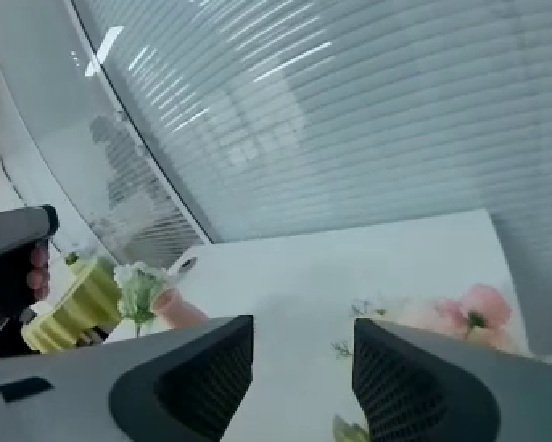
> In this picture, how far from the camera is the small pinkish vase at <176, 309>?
around 11.7in
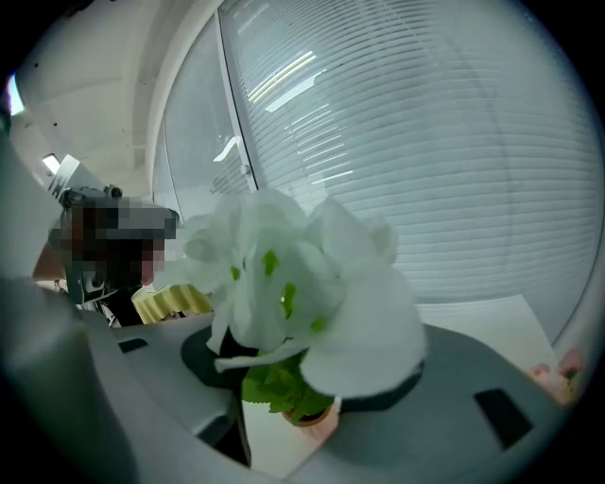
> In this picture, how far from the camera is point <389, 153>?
around 9.0in
